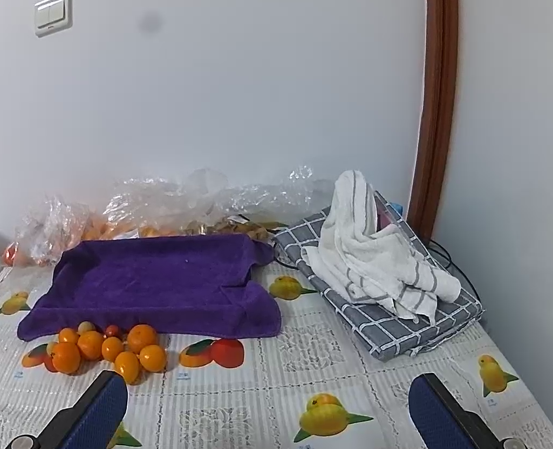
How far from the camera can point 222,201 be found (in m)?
0.61

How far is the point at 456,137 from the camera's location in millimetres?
621

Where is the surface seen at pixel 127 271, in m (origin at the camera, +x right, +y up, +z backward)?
(-0.264, -0.076, -0.541)

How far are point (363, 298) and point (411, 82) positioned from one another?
1.632 ft

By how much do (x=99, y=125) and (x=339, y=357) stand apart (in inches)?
24.59

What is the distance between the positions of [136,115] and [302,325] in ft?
1.68

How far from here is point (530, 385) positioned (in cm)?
37.8

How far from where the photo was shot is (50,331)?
0.39m

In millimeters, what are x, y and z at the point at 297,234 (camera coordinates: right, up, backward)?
(37, -18, -595)

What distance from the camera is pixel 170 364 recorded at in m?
0.37

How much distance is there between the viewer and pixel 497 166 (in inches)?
19.81

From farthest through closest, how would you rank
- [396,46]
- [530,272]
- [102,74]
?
[396,46] → [102,74] → [530,272]

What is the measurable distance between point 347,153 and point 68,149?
0.60m

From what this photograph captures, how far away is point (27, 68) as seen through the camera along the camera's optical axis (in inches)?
20.18

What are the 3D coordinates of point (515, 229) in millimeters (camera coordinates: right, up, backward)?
(407, 10, -463)

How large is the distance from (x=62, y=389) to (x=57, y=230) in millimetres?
366

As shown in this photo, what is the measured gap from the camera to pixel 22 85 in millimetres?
526

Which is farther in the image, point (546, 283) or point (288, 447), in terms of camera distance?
point (546, 283)

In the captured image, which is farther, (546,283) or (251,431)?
(546,283)

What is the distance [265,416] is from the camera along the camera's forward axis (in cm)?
30.6

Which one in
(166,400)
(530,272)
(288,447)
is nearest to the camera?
(288,447)

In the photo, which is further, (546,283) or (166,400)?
(546,283)

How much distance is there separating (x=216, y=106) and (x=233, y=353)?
0.47 metres
